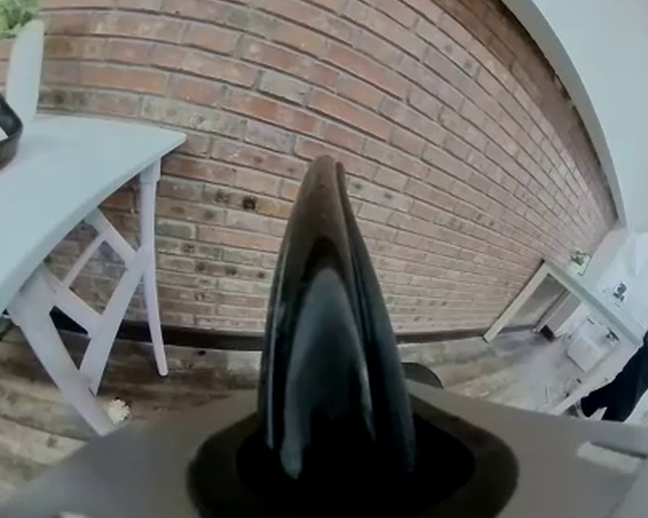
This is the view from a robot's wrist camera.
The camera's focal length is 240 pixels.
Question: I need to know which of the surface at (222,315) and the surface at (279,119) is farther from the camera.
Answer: the surface at (222,315)

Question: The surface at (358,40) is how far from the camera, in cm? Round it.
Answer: 44 cm

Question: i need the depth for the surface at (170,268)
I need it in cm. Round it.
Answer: 66 cm

